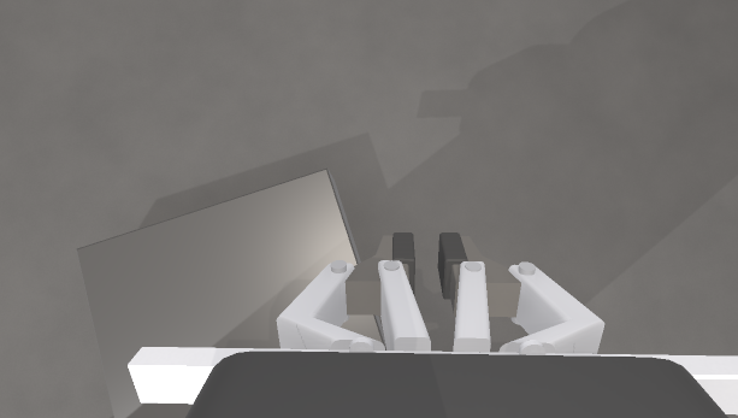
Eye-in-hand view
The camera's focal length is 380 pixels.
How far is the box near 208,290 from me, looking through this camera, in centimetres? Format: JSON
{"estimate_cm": 18.8}
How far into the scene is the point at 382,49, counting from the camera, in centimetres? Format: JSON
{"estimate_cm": 23.9}
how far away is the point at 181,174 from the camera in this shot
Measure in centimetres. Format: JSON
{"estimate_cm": 23.2}
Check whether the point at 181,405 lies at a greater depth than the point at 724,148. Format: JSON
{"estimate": false}
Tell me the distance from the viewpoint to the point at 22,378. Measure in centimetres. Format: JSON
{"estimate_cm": 22.2}
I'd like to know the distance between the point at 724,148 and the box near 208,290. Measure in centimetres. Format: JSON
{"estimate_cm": 31.9}
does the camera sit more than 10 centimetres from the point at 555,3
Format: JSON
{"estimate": true}
